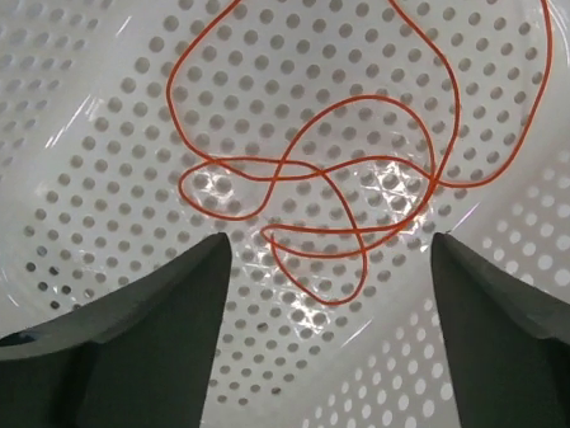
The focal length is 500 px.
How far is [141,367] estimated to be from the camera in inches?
3.43

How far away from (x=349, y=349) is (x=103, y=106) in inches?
7.26

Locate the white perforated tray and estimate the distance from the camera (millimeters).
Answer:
(79,42), 220 millimeters

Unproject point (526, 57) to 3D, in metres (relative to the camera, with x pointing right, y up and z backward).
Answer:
(0.114, 0.074, -0.223)

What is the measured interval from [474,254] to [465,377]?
0.095 ft

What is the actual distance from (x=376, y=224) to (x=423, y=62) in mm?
85

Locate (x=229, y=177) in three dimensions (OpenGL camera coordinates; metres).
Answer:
(-0.030, 0.018, -0.253)

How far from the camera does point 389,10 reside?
0.722 feet

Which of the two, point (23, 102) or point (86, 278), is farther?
point (86, 278)

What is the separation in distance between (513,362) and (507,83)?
0.19 meters

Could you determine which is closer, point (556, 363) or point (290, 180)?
point (556, 363)

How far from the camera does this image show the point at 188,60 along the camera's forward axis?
0.23 meters

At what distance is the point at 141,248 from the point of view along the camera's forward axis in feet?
0.88

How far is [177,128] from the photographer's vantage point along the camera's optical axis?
24.6 cm

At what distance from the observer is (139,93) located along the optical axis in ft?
0.79

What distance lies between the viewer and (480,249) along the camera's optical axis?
0.24 metres

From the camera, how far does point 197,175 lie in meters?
0.25

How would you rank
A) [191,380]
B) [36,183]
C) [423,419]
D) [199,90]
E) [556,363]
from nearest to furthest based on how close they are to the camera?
[556,363] < [191,380] < [423,419] < [199,90] < [36,183]
